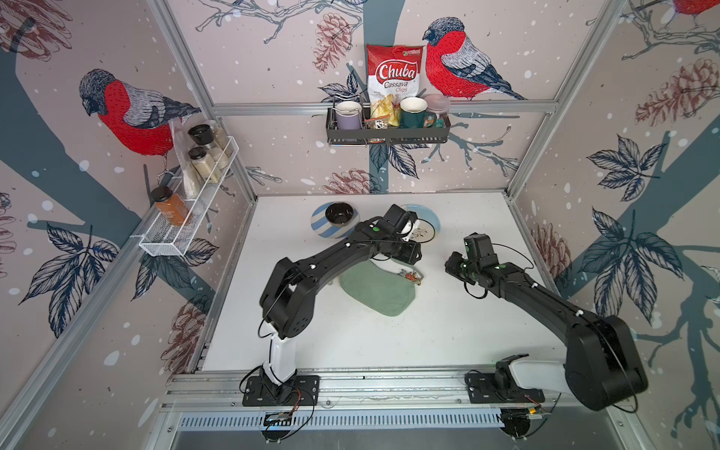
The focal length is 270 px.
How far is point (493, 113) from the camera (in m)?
1.013
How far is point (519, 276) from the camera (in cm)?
60.1
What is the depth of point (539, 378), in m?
0.563
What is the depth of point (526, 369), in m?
0.597
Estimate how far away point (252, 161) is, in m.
1.142
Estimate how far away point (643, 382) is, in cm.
42.3
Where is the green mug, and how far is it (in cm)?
(414, 112), 80.7 cm
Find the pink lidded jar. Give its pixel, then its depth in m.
(439, 105), 0.860 m
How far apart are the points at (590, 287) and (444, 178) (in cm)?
65.6
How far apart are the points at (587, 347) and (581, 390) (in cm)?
8.1
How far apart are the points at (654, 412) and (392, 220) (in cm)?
80.2
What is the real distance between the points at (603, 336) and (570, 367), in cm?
7.4
